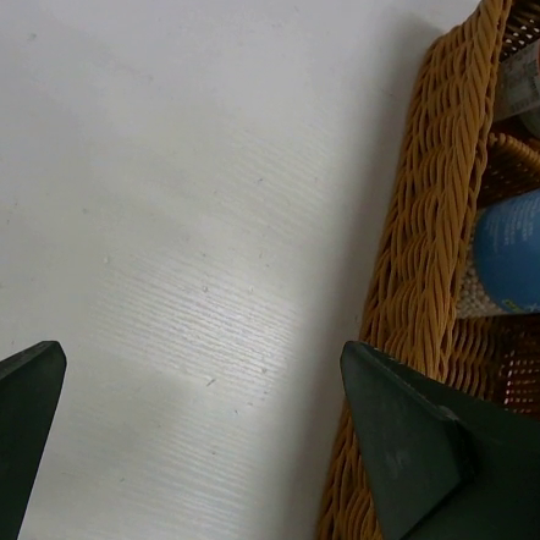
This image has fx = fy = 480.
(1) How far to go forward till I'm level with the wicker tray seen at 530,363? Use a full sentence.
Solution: Along where the gripper points, the separation between its tips and the wicker tray seen at 530,363 is 61 mm.
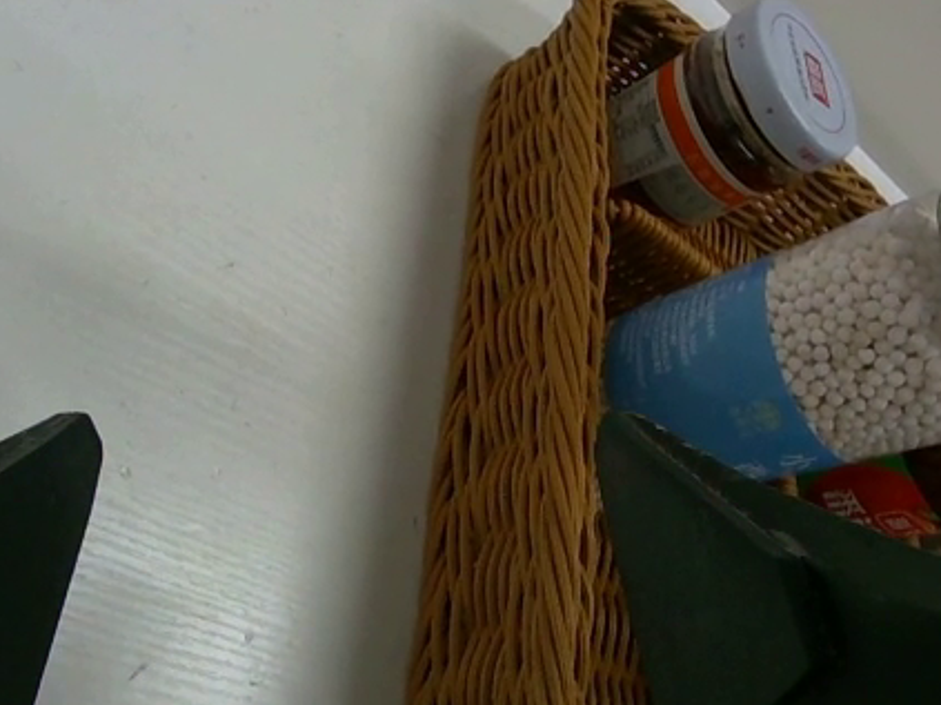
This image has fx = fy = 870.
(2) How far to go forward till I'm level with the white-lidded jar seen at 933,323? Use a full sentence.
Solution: Along where the gripper points, the separation between its tips and the white-lidded jar seen at 933,323 is 40 mm.
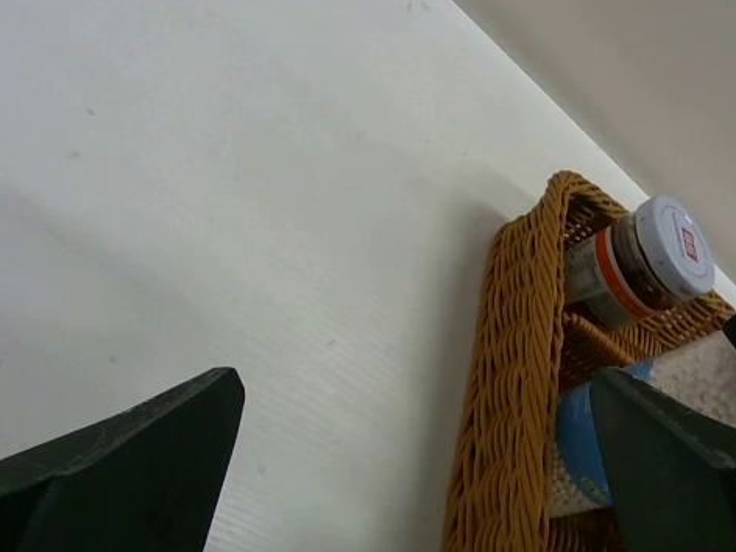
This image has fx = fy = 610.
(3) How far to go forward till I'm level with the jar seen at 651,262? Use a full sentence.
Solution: Along where the gripper points, the separation between its tips and the jar seen at 651,262 is 146 mm.
